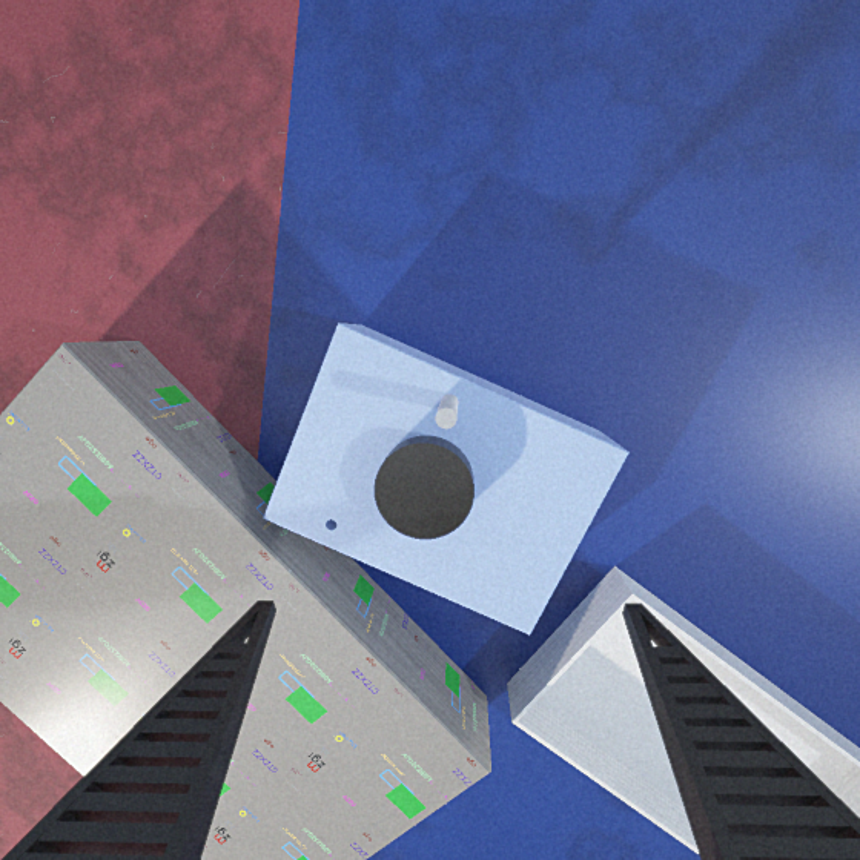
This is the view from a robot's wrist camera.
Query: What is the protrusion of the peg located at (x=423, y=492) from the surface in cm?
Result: 1.3 cm.
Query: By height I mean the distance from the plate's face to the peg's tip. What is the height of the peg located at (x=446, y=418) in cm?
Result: 3.4 cm.
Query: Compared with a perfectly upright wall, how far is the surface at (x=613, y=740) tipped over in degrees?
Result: 90 deg.
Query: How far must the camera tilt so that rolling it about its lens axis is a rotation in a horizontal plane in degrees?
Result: 12 deg.
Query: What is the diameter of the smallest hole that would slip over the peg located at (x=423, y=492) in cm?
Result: 3.4 cm.
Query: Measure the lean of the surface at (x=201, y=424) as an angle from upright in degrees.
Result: 0 deg.
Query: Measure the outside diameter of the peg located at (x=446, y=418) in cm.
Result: 0.6 cm.
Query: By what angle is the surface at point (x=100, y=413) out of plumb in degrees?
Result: 90 deg.
